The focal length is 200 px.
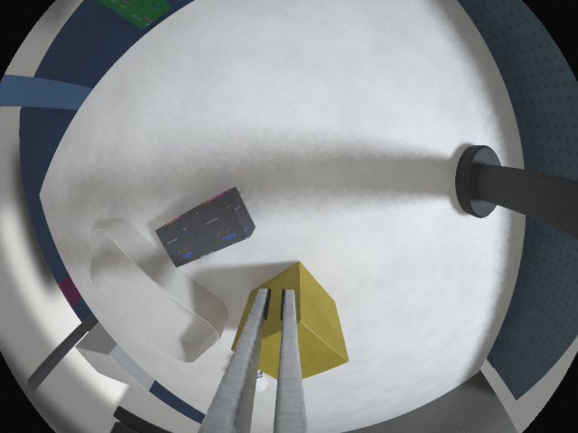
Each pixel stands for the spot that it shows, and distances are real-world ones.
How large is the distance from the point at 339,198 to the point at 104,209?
31.3cm

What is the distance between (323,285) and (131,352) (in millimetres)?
509

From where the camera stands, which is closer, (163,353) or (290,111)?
(290,111)

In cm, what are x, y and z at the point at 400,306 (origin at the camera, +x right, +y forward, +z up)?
(14.9, 21.7, -12.0)

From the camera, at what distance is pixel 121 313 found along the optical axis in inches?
7.89

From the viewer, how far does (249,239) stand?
0.20 m

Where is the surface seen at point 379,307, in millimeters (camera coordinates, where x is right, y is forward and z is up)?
(116, 217, -116)

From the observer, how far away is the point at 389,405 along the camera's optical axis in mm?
326

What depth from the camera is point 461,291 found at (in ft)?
0.69

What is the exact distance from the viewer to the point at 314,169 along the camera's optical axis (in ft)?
0.58

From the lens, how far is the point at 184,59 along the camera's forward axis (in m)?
0.15

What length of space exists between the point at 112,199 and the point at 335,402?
0.58 metres

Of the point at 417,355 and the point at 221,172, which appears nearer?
the point at 221,172

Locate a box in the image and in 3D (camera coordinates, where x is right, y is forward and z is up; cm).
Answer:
(311, 321), at (1.6, 12.9, -7.6)

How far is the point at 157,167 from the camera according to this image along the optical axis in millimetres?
180

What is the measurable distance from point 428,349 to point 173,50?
604mm

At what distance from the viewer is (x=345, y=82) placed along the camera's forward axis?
6.02 inches

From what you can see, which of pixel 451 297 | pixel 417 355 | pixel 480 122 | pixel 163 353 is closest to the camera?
pixel 480 122
